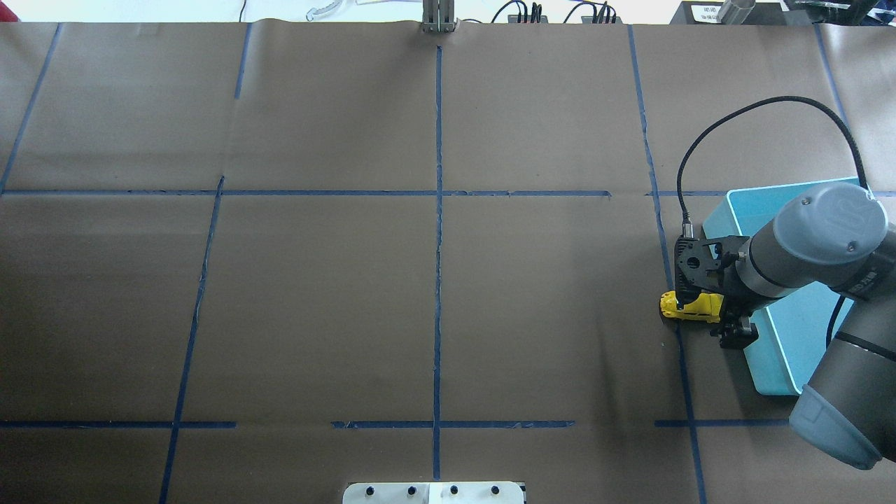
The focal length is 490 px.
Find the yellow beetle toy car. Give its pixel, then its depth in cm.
(705, 308), 78.7 cm
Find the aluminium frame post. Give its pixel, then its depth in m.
(437, 15), 0.990 m
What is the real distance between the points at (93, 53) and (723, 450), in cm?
137.4
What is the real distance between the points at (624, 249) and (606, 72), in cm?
38.9
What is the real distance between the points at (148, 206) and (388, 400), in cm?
56.3
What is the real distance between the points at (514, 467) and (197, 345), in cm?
53.8
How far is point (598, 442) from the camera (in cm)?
75.0
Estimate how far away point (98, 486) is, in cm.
71.9
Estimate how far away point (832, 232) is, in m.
0.429
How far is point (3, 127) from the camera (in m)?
0.934
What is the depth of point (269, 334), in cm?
80.0
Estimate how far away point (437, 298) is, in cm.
82.6
